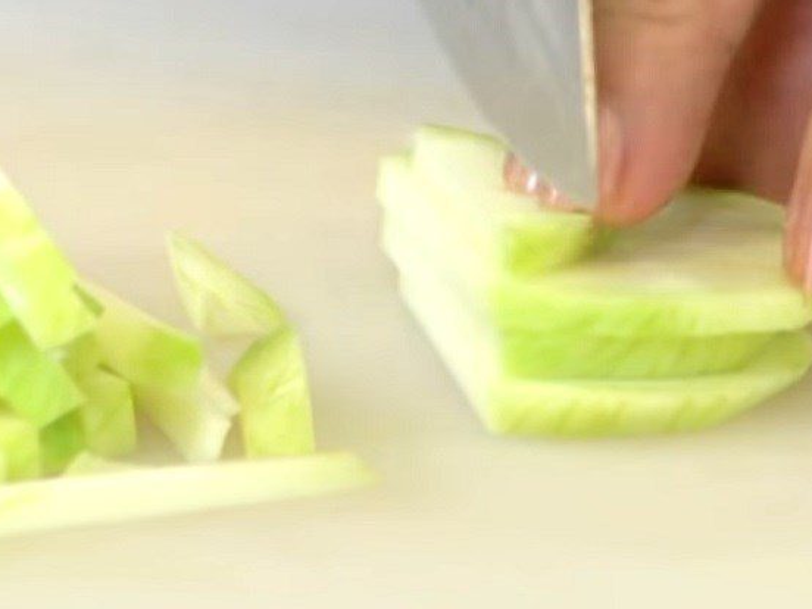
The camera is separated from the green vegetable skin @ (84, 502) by 35.9 centimeters.
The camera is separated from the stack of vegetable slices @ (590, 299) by 37.7 centimeters.
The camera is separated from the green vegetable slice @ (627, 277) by 38.5 centimeters.
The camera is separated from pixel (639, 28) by 38.4 centimeters.
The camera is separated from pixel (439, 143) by 40.5 centimeters.
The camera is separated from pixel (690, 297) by 37.9 centimeters.
